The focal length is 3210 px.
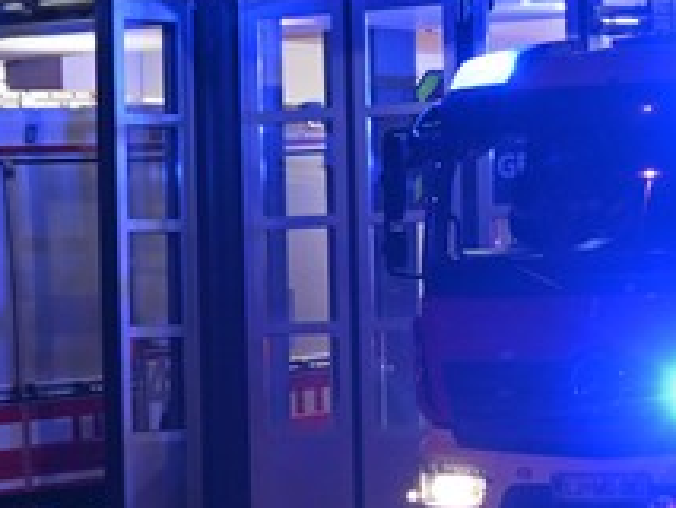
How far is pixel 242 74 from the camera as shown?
22146 millimetres

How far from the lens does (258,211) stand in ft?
72.8

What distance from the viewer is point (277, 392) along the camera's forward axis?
72.7 feet

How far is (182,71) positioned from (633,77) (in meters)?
6.99

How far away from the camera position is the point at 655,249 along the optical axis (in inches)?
605

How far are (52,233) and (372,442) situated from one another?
9.56 ft

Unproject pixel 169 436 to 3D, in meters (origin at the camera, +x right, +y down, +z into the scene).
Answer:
(-1.16, 1.26, 22.15)

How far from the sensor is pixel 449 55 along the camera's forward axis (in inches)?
833

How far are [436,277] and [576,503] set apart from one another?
1413 mm

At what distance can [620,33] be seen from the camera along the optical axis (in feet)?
54.1

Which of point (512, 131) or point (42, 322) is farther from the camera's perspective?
point (42, 322)

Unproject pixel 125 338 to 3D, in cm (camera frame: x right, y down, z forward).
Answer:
(-143, 57, 2164)

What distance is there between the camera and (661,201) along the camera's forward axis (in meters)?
15.4

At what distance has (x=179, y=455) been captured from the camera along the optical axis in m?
22.2

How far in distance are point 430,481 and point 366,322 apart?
5741mm

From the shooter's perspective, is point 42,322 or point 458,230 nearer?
point 458,230

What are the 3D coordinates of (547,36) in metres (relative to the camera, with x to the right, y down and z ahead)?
(1.54, -1.60, 23.59)

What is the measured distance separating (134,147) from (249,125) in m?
0.80

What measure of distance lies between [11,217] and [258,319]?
1.89 m

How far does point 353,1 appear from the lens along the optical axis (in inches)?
853
